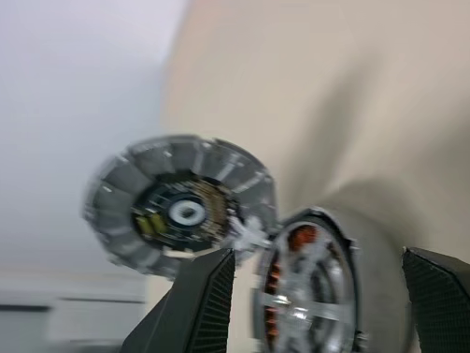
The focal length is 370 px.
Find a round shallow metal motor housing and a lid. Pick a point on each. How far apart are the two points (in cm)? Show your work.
Round shallow metal motor housing: pixel (332, 325), depth ≈ 16.0 cm
Lid: pixel (191, 195), depth ≈ 17.7 cm
Offset in the image plane ≈ 8.7 cm
Depth offset = 17.7 - 16.0 = 1.7 cm
Straight-line distance = √(offset in the image plane² + depth offset²) = √(8.7² + 1.7²) = 8.9 cm
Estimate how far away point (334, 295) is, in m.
0.16
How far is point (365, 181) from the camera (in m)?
0.19
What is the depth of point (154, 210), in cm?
17.6
